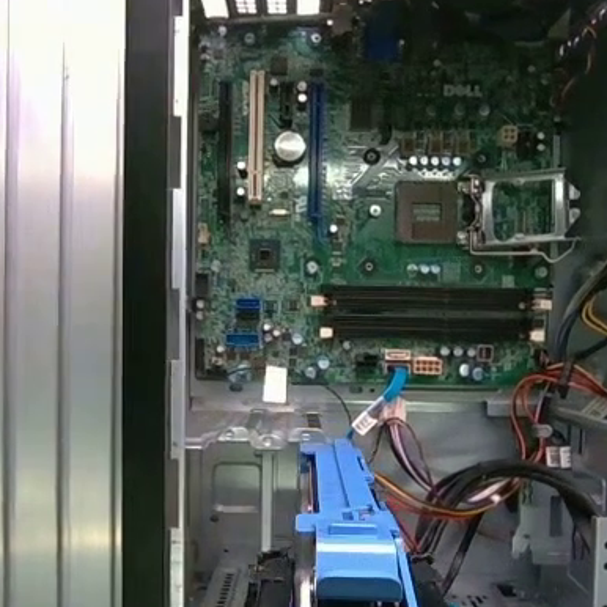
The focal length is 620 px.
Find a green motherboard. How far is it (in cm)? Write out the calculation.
Location: (342, 153)
Edges: (370, 382), (378, 55)
Size in the image = sqrt((378 - 370)^2 + (382 - 55)^2) = 327 px
Real size ≈ 22.1 cm
Distance from the camera = focal length * real size / size in the image = 620 * 22.1 / 327 = 41.9 cm
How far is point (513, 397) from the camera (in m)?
0.413
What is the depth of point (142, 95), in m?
0.268
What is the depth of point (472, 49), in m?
0.417
